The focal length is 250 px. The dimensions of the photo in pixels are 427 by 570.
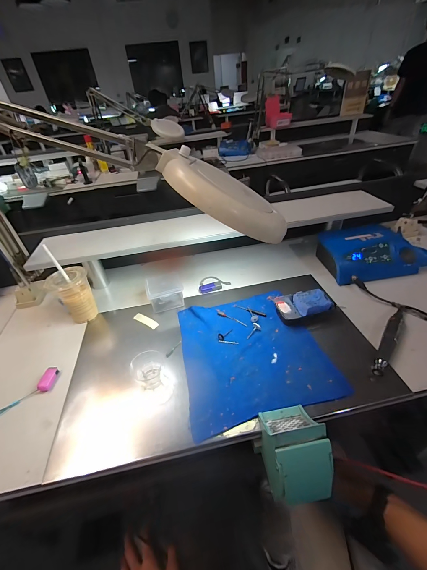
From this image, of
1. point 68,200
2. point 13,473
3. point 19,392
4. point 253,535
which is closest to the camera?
point 13,473

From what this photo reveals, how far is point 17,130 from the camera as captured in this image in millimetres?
407

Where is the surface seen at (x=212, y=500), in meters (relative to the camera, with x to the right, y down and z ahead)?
(-0.003, 0.706, 0.825)

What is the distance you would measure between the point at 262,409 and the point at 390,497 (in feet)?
0.902

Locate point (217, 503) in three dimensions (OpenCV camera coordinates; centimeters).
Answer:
(1.4, 71.5, 82.8)

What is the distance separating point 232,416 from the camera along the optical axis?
42.4cm

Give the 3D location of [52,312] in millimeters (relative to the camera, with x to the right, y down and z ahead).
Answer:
(-434, 73, 680)

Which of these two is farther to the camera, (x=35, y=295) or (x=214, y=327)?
(x=35, y=295)

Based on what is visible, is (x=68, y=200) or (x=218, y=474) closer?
(x=218, y=474)

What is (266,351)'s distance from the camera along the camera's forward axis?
0.522 metres

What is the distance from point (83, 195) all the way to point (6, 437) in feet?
5.000

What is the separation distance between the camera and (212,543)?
75.4 cm

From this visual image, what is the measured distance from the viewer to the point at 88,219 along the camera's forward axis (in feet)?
5.605

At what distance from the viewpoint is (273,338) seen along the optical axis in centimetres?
54.2

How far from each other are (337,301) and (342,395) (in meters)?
0.258

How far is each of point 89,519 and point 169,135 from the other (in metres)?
2.025

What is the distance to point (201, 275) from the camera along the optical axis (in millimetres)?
757

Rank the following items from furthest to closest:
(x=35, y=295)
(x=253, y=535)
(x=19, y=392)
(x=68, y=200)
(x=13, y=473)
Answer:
(x=68, y=200)
(x=253, y=535)
(x=35, y=295)
(x=19, y=392)
(x=13, y=473)

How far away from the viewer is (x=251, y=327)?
1.869 feet

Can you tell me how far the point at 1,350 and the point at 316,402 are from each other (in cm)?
68.2

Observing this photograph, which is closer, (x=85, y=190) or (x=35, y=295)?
(x=35, y=295)

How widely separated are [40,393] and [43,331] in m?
0.190

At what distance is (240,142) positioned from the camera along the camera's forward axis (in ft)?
6.751
